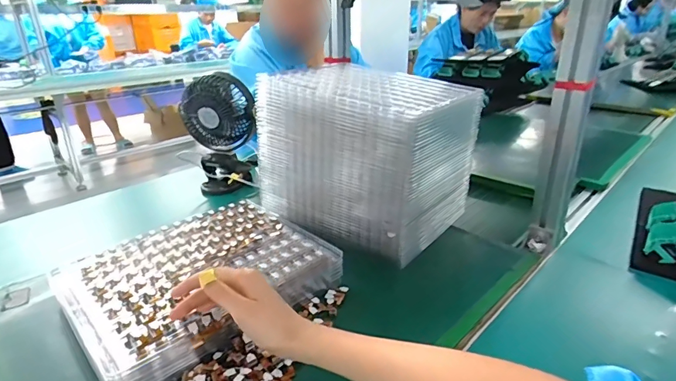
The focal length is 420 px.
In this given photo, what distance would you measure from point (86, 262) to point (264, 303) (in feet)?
0.940

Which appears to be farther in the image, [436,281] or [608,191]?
[608,191]

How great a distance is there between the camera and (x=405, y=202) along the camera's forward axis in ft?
1.865

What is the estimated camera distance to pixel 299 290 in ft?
1.716

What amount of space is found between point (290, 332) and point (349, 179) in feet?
0.905

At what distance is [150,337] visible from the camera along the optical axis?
399 mm

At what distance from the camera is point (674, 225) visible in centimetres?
61.9

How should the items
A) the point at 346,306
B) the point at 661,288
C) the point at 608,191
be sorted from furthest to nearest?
1. the point at 608,191
2. the point at 661,288
3. the point at 346,306

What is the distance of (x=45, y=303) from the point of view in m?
0.527

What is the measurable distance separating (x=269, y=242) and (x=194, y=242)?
0.324 feet

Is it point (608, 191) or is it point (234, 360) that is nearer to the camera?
point (234, 360)

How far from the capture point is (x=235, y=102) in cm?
85.4

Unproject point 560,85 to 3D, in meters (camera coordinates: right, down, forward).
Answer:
(0.304, -0.143, 0.571)

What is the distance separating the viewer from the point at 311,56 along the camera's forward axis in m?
1.196

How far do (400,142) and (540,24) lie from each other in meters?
2.265

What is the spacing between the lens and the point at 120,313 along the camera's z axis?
42.8 cm

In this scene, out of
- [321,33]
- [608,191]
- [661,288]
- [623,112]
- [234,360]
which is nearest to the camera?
[234,360]

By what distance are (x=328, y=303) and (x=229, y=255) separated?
0.141 meters

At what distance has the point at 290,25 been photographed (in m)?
1.173

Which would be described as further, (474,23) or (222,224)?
(474,23)

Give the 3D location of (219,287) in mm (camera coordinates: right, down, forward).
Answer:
(-106, 87, 375)

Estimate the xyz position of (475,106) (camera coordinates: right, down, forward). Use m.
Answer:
(0.217, -0.132, 0.660)

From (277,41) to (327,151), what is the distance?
28.93 inches
